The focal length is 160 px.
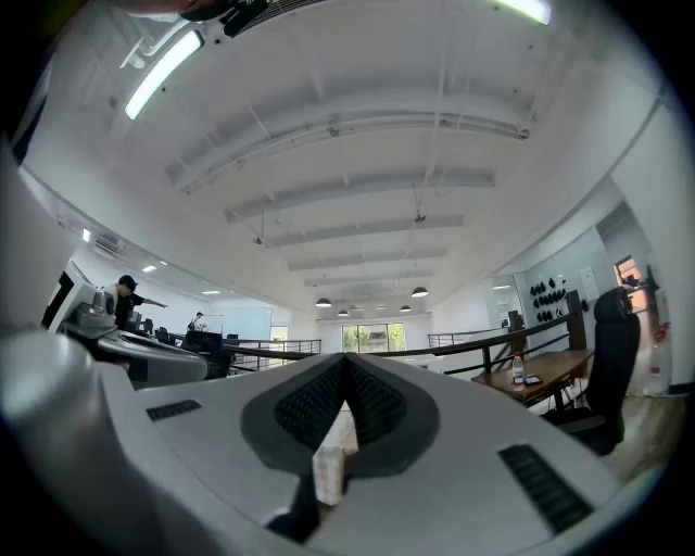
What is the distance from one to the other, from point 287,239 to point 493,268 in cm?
489.6

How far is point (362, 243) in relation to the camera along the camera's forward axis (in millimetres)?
4586

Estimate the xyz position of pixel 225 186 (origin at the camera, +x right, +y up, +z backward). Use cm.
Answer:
(-222.7, 160.4, -233.8)

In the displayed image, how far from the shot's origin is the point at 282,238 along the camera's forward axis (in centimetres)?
418.8

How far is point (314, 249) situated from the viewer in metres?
4.798

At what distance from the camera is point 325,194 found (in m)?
2.747

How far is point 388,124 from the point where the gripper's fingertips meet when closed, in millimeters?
2400

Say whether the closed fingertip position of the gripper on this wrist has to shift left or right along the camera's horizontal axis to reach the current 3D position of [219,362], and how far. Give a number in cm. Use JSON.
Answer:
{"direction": "left", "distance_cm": 106.6}

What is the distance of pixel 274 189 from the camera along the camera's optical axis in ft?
8.634

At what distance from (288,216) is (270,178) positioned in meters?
1.057

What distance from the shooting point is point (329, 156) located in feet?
7.030

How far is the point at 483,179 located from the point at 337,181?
8.839 feet

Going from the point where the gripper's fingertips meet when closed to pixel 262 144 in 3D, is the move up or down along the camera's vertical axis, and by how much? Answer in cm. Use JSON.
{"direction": "up", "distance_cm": 173.3}

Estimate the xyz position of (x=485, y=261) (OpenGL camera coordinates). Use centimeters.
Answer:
(299.3, 30.2, -297.0)

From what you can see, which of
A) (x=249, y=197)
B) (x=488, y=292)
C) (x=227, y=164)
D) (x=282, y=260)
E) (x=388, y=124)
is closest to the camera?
(x=388, y=124)

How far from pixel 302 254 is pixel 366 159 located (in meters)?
3.561

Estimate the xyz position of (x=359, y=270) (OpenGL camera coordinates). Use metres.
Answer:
(0.413, 0.151, -6.026)

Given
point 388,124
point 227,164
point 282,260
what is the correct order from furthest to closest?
1. point 282,260
2. point 227,164
3. point 388,124

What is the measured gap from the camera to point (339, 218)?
3.596 m

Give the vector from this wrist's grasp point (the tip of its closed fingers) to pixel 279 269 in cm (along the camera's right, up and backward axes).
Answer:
(-244.3, 23.6, -545.3)

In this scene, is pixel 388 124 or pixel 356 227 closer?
pixel 388 124

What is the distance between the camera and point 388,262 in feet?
17.807

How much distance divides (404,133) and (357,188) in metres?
1.158

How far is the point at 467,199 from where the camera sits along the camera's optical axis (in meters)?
2.845

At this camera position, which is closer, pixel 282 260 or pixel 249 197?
pixel 249 197

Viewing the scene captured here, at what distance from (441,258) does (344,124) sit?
4.942 m
